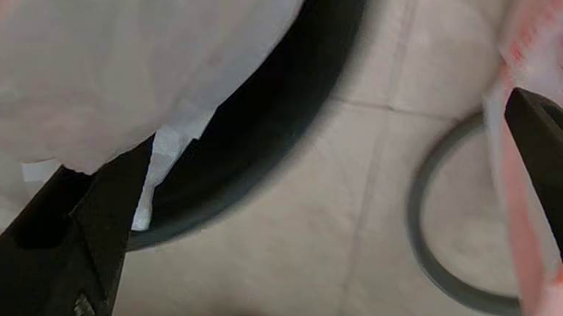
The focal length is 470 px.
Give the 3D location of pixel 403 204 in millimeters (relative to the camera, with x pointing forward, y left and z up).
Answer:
(474, -123, -47)

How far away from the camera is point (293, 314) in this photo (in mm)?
561

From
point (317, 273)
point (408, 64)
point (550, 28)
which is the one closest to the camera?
point (550, 28)

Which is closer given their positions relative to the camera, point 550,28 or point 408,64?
point 550,28

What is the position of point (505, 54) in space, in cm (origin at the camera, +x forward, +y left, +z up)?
(38.0, -18.7, 8.7)

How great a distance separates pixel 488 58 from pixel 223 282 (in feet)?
1.22

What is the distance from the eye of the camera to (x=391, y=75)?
0.41 meters

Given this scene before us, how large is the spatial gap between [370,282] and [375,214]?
90 millimetres

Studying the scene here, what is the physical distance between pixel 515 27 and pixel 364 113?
14.7 cm

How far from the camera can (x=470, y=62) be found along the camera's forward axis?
0.40 m

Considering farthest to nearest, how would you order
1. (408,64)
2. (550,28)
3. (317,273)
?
(317,273) → (408,64) → (550,28)

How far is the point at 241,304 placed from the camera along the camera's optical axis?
564 mm

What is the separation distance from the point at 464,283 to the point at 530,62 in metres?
0.27

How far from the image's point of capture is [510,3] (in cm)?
37.4

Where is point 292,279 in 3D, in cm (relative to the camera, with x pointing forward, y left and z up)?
(53.6, -1.3, -13.5)

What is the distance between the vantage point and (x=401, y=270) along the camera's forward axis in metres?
0.51

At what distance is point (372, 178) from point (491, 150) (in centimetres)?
11.4

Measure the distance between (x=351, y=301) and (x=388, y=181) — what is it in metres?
0.16

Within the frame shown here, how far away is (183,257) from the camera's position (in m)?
0.54

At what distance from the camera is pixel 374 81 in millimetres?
418

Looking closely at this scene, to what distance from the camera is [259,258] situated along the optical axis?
1.735ft

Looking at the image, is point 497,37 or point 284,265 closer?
point 497,37
